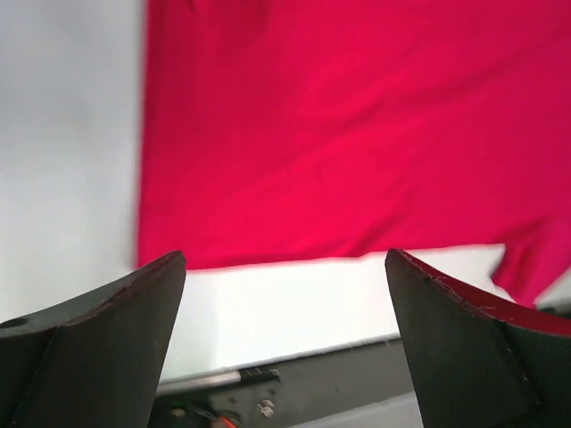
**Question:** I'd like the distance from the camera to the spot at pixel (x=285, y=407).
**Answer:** around 37.5 cm

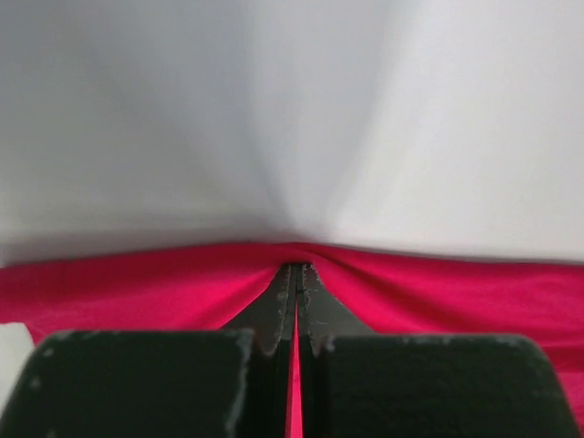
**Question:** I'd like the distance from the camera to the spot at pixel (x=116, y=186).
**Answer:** around 11.6 cm

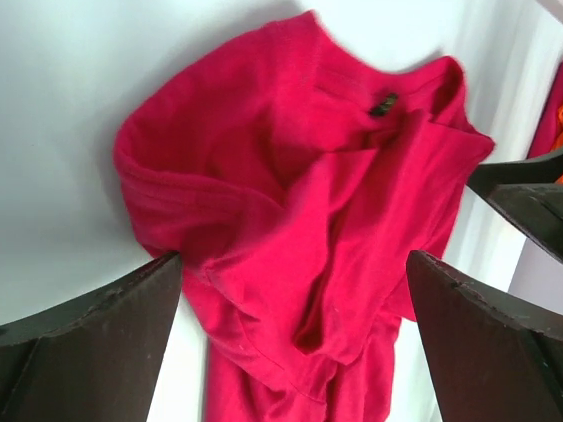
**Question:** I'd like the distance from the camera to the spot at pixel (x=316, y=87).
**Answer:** around 17.9 cm

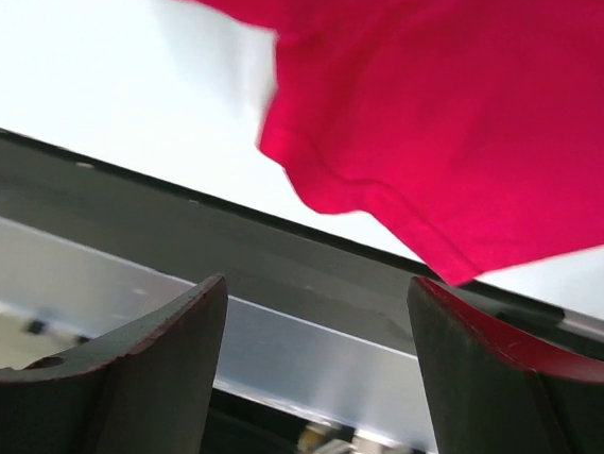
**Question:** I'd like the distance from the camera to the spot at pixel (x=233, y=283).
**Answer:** around 34.7 cm

